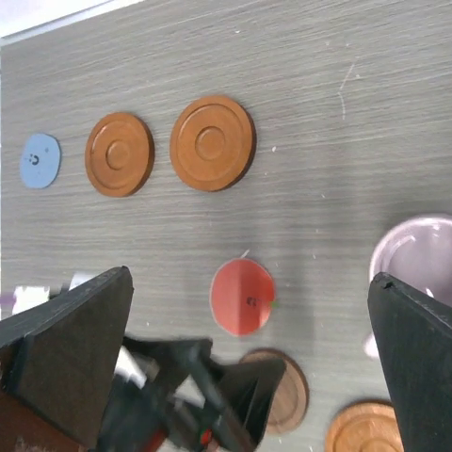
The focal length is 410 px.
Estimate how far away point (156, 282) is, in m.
0.507
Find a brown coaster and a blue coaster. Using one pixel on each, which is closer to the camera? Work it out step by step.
Brown coaster: at (212, 140), depth: about 46.6 cm
Blue coaster: at (40, 162), depth: about 59.6 cm
Comparison: 46.6 < 59.6
Closer: brown coaster
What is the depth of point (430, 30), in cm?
37.7
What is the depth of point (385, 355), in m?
0.131
